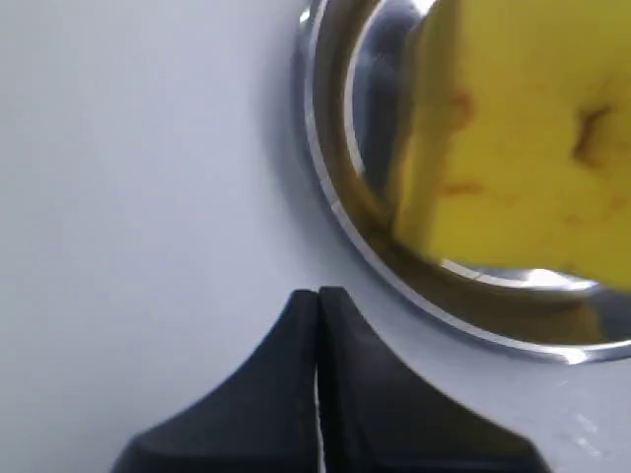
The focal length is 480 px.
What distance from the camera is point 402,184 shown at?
227mm

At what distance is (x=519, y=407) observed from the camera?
262 millimetres

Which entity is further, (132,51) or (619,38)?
(132,51)

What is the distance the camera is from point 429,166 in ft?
0.657

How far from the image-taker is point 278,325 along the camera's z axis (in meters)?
0.095

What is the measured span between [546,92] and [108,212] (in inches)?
8.13

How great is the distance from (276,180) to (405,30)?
0.097 m

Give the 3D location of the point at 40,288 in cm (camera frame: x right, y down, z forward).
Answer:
(-14.0, 3.8, 25.2)

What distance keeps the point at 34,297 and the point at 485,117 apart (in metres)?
0.234

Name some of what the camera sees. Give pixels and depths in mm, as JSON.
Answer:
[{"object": "sponge", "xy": [523, 149], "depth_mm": 184}]

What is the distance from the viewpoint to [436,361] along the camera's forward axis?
0.850 feet

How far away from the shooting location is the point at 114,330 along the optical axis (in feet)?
0.837

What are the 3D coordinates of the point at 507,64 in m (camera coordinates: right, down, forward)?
(0.071, -0.055, 0.180)

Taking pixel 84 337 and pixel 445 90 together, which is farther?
pixel 84 337

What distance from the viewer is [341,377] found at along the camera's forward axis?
0.250 ft

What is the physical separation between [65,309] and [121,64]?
12.9cm

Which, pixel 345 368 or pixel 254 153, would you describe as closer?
pixel 345 368

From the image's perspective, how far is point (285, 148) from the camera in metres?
0.246
